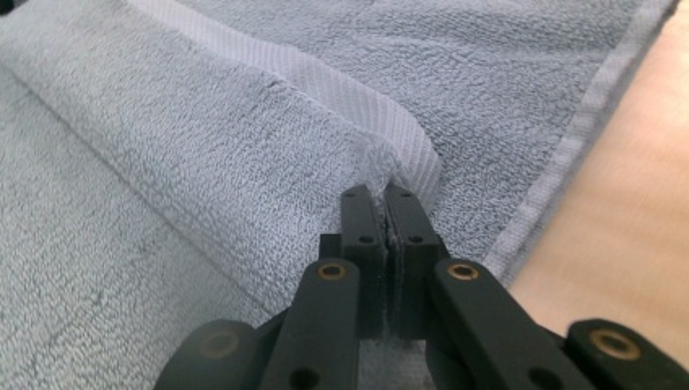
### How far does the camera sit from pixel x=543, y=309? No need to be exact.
roughly 0.10 metres

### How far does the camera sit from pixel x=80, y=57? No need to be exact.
roughly 0.19 metres

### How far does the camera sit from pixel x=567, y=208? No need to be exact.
roughly 0.10 metres

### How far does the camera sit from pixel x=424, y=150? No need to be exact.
roughly 0.11 metres

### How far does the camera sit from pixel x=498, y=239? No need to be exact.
roughly 0.09 metres

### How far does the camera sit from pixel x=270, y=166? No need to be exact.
roughly 0.13 metres

